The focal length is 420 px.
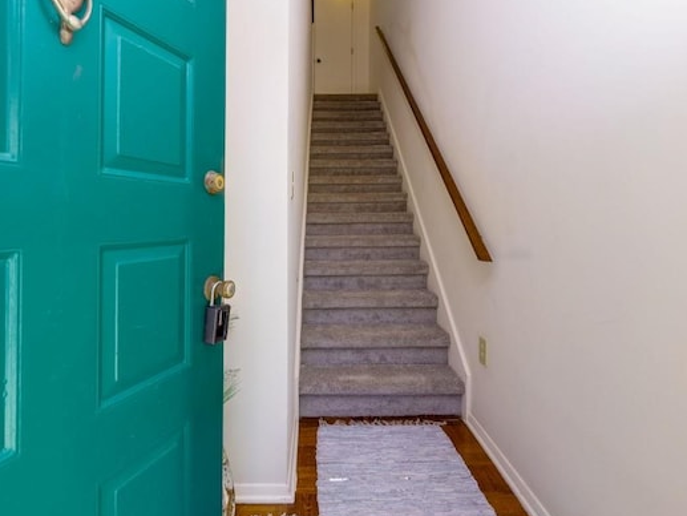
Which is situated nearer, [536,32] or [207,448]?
[207,448]

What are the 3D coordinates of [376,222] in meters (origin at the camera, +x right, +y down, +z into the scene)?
(0.25, -0.27, 3.20)

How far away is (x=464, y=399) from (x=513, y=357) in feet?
1.89

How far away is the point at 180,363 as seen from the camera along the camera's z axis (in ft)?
2.79

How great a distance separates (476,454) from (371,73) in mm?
5045

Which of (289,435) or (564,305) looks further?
(289,435)

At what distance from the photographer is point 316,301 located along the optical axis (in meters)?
2.58

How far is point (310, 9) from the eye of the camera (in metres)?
3.48

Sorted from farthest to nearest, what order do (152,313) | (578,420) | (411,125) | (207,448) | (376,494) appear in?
(411,125)
(376,494)
(578,420)
(207,448)
(152,313)

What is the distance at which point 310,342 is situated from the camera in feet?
7.62

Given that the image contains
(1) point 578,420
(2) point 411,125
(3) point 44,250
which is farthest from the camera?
(2) point 411,125

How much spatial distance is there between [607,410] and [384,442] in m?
1.02

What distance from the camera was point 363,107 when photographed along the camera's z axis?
4728 mm

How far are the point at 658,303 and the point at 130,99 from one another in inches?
46.8

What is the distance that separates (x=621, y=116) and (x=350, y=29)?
5.73m

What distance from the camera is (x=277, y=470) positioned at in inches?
59.9

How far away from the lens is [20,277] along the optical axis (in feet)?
1.68

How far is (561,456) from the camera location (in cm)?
134

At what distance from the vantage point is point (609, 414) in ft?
3.76

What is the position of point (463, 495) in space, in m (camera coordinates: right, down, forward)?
(0.44, 0.88, 1.58)

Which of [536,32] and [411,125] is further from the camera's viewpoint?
[411,125]

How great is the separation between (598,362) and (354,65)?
5.78m

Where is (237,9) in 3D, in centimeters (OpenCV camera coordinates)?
(-37, -86, 142)
